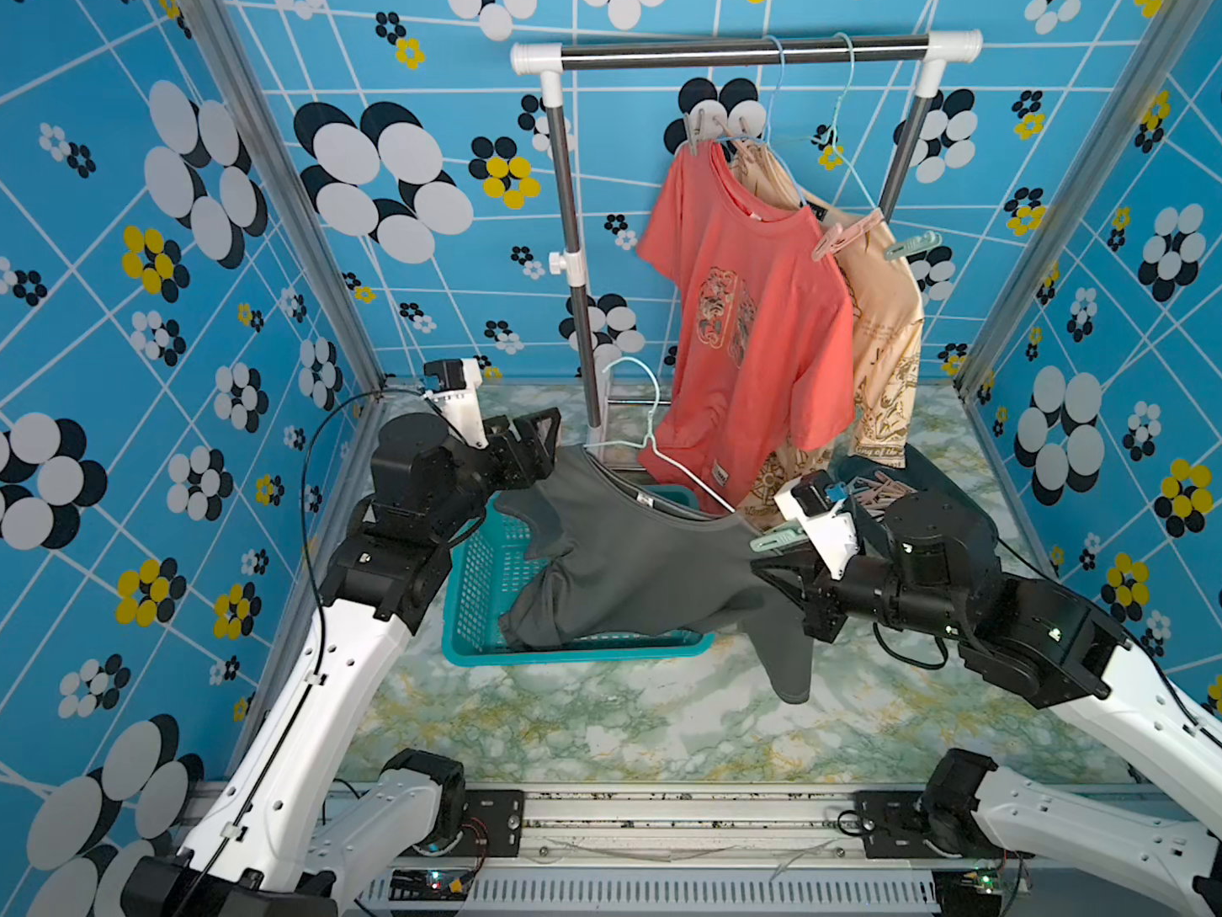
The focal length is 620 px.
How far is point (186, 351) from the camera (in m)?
0.76
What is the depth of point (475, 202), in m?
1.00
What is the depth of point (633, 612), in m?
0.80
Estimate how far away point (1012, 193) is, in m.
0.96
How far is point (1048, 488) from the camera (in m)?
1.04
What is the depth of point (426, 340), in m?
1.19
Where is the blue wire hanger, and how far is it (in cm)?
(796, 182), 77.2 cm
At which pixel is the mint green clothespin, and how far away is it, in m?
(903, 249), 0.622 m
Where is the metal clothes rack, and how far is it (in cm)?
(570, 264), 82.6 cm
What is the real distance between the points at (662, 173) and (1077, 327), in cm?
68.9
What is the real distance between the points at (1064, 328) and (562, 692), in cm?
96.1
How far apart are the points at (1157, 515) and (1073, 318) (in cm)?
32.9
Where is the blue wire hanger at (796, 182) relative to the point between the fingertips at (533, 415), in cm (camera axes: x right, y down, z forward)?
31.7, -29.3, 6.4
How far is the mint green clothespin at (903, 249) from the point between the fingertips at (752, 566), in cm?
35.5
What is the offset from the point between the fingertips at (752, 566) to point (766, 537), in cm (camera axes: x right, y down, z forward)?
0.7, -3.5, -3.0
